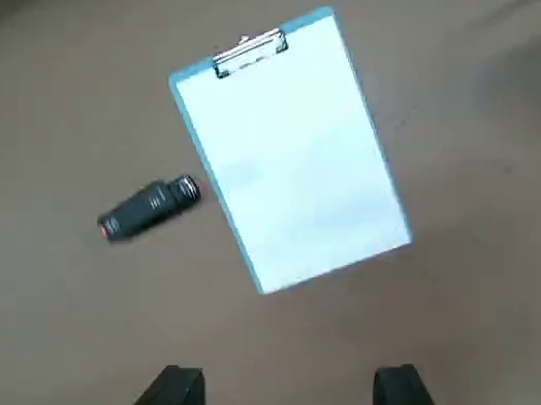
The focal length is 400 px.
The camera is 0.525 m above the floor.
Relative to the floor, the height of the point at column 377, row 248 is 0.000 m.
